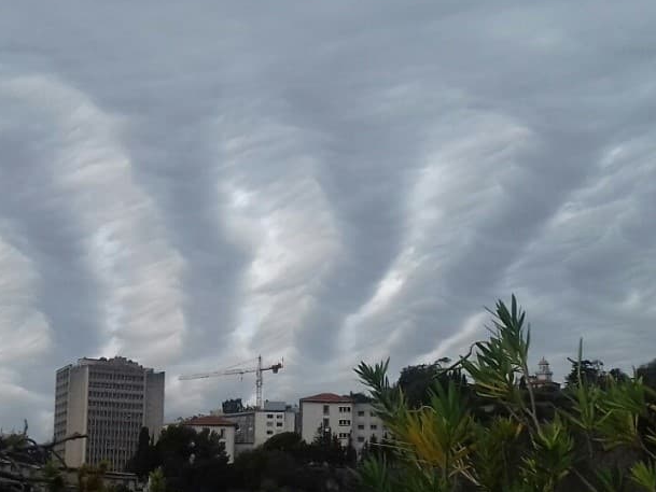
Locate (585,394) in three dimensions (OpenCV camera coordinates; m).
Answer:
(1.04, 0.61, 4.58)

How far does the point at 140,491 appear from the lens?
3.29m

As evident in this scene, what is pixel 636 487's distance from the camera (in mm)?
4697

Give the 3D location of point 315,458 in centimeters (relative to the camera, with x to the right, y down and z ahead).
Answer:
(-82, 1312, 6791)

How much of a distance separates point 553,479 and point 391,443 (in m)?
0.67

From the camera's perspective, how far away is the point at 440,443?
3904mm

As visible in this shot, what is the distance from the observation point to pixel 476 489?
4.65m

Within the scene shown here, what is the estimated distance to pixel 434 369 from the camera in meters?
4.62

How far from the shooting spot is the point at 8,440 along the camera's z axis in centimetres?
315

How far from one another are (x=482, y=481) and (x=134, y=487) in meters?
1.40

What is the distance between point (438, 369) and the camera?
4508mm

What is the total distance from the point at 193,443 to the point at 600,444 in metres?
61.9

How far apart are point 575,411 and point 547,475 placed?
767 mm

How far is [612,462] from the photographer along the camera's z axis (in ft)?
16.3

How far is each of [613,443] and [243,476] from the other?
58618 mm

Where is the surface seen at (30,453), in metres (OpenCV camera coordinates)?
(-0.86, 0.61, 3.14)

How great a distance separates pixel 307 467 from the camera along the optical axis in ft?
204

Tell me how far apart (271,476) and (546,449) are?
56.9 meters
